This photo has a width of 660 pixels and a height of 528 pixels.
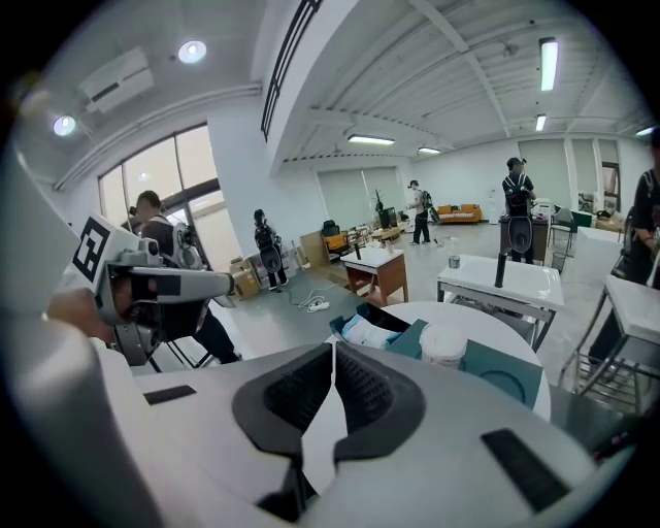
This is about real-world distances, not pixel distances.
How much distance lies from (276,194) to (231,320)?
10.068 feet

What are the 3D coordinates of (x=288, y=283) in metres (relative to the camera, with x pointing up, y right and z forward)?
(-0.327, -0.931, 3.200)

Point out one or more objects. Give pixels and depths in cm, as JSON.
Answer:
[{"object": "container", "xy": [442, 344], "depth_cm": 15.8}, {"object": "box", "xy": [363, 325], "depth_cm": 40.8}]

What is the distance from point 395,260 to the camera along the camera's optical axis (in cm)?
150.7

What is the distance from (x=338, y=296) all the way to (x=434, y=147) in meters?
5.755

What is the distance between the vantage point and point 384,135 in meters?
3.070

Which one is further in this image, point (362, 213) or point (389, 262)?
point (362, 213)

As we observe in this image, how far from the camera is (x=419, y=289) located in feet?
7.185

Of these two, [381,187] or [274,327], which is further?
[381,187]

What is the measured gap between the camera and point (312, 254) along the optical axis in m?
4.262

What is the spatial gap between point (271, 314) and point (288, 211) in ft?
8.894

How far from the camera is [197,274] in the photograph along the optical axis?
11.9cm

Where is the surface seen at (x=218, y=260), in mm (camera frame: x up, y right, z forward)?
(182, -2900, 3440)

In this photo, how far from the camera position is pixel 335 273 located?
3226 mm

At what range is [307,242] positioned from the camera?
13.642ft

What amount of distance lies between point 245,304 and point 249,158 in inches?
136.55

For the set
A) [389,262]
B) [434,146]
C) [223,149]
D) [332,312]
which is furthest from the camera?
[434,146]

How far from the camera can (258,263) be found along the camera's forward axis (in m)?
3.333
